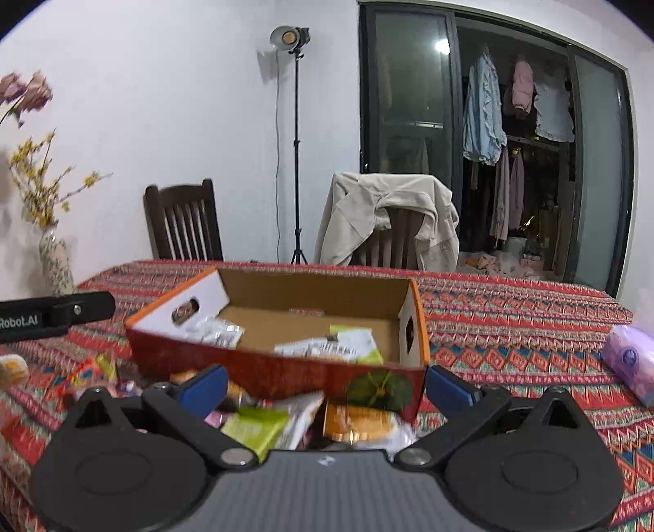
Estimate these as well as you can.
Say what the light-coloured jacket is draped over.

The jacket is draped over the back of a wooden chair.

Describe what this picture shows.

A black gripper is in front of a table with a patterned red cloth, holding an open box and assorted small packets, with chairs, a lamp stand and an open wardrobe behind.

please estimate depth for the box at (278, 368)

25.9 centimeters

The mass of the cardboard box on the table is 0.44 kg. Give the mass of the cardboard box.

The cardboard box has a mass of 0.44 kg.

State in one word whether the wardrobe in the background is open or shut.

Open

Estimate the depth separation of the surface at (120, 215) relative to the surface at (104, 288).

15.5 centimeters

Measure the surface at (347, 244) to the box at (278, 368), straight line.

97.7 centimeters

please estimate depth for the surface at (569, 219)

263.6 centimeters

